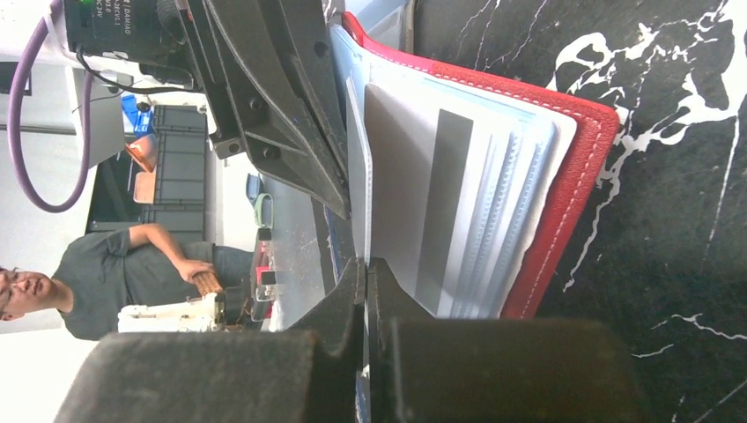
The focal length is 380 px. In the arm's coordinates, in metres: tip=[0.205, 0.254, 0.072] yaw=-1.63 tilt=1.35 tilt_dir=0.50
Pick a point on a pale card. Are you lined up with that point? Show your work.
Pale card: at (440, 203)
Where the gripper would land, going straight down: (402, 263)
Gap right in the picture ≈ 0.026 m
Gap up in the picture ≈ 0.022 m
Picture right, in the arm's axes = (cos(yaw), sin(yaw)) = (cos(-1.63), sin(-1.63)) = (-0.059, -0.998)
Picture up, in the arm's axes = (-sin(yaw), cos(yaw)) = (0.998, -0.059)
Move = gap right · picture right + gap up · picture up = 0.026 · (-0.059, -0.998) + 0.022 · (0.998, -0.059) = (0.020, -0.027) m
New position = tip + move = (0.205, 0.254) + (0.020, -0.027) = (0.225, 0.227) m
Length of the move = √(0.020² + (-0.027)²) = 0.034 m
Lined up (within 0.02 m)? 0.034 ≥ 0.02, so no
